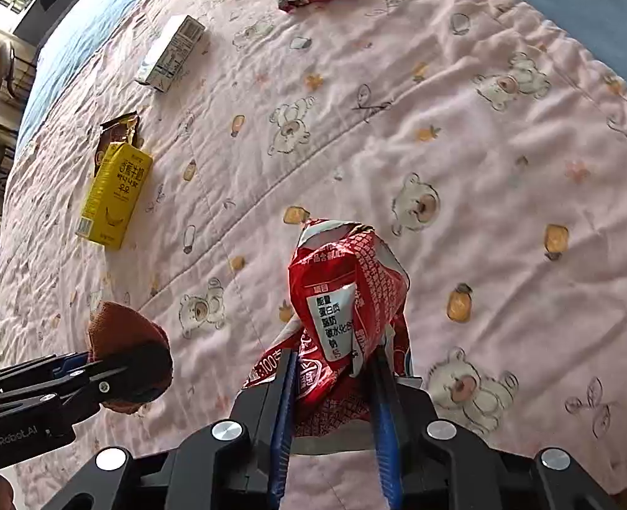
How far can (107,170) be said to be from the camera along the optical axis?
0.388 metres

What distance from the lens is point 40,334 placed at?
481 mm

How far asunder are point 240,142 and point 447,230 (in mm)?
214

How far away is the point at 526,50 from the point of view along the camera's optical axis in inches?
9.07

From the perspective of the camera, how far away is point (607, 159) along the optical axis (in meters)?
0.189

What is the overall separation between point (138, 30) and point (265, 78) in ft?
1.497

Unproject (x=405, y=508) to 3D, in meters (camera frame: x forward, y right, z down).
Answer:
(0.058, 0.017, 0.047)

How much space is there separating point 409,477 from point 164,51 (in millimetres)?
531

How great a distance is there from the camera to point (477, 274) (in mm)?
220

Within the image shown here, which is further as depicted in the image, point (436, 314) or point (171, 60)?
point (171, 60)

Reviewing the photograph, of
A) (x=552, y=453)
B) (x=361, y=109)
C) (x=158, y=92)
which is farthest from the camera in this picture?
(x=158, y=92)

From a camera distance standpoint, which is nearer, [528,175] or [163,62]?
[528,175]

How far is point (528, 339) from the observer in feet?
0.642

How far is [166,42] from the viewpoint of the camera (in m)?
0.431

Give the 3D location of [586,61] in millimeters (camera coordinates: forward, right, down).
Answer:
(204, 203, -147)

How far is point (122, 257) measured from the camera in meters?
0.402

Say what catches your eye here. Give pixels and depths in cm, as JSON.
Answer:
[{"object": "crumpled red snack wrapper", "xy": [343, 306], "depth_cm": 9.8}]

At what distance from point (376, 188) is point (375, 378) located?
0.616ft
